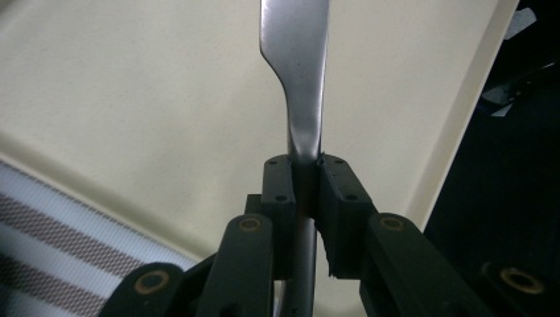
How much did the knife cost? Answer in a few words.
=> Can't tell from the photo.
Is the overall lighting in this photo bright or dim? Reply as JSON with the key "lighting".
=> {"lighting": "dim"}
How far does the surface at (256, 83) lie from the point of view of this shot?
=> 17.8 cm
Which object lies further away from the lens, the tray @ (132, 99) or the knife @ (297, 65)?
=> the tray
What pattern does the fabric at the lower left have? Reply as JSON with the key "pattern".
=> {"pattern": "stripes"}
how far is it the knife @ (297, 65) to the tray @ (132, 99)
=> 11.2 cm
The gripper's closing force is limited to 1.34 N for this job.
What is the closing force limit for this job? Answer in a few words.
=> 1.34 N
